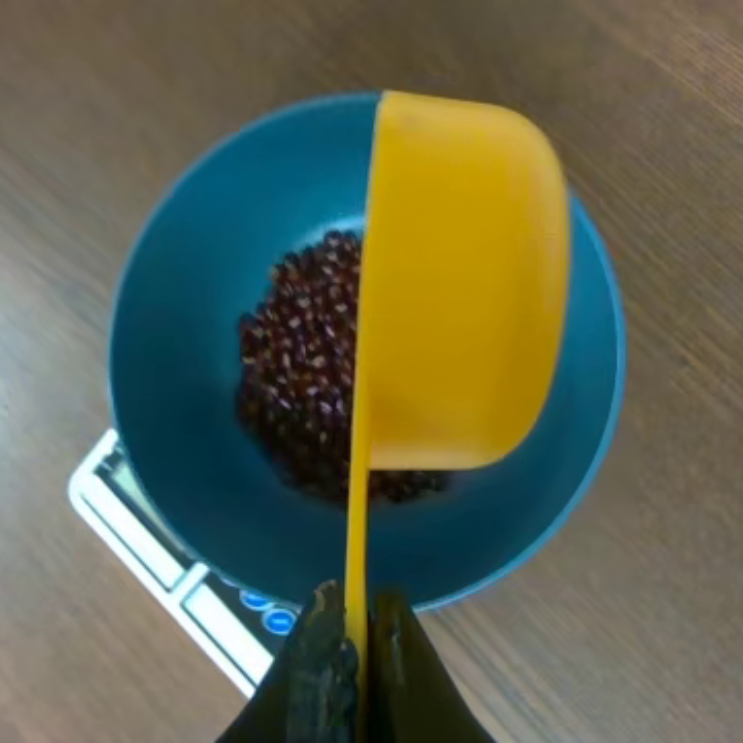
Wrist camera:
Operator: How much do the fingers need to go left or right to get in line with the yellow scoop at (465,244)? Use a full sentence.
Robot: I need to move sideways to line up with the yellow scoop at (465,244), and the move is 1.5 cm right.
Operator: How far should you strafe to line up with the teal-blue bowl at (273,188)? Use a full sentence.
Robot: The side offset from the fingertips to the teal-blue bowl at (273,188) works out to 3.7 cm left.
Operator: Estimate how far from the lens the teal-blue bowl at (273,188) is. Use a full sentence.
Robot: The teal-blue bowl at (273,188) lies at roughly 25.6 cm from the camera.
Operator: From the fingertips, how far forward (along the gripper axis) is the yellow scoop at (465,244)? Use a full sentence.
Robot: Ignoring sideways offset, the yellow scoop at (465,244) is ahead of the fingertips along the gripper's axis by 2.8 cm.
Operator: Lateral shift needed to align the end effector with the scale at (236,622)? Use a full sentence.
Robot: The sideways correction needed to align the end effector with the scale at (236,622) is 5.9 cm left.
